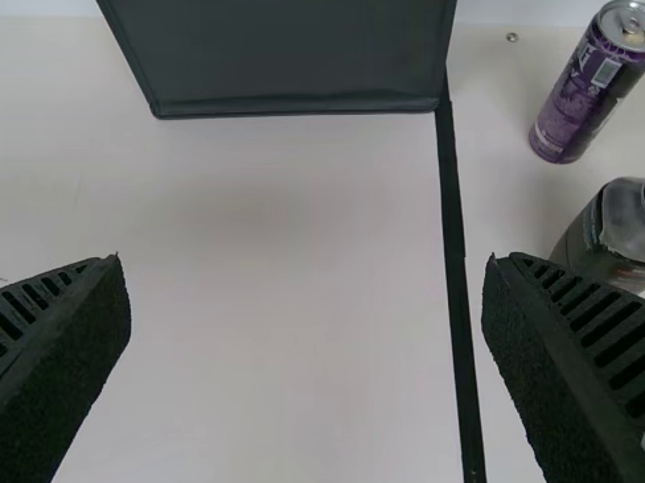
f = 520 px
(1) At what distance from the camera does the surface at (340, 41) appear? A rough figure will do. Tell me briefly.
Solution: Looks like 43 centimeters.
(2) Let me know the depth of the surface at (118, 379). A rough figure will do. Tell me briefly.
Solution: Looks like 43 centimeters.
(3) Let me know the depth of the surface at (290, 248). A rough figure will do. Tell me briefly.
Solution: The surface at (290, 248) sits about 47 centimeters away.
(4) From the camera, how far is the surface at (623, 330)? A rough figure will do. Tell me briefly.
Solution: The camera is 8 centimeters from the surface at (623, 330).
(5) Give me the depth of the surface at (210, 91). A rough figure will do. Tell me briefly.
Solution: Its depth is about 50 centimeters.
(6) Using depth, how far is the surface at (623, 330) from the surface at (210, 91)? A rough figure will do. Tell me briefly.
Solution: About 47 centimeters, straight-line.
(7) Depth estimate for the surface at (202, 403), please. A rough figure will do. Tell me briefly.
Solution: Close to 42 centimeters.
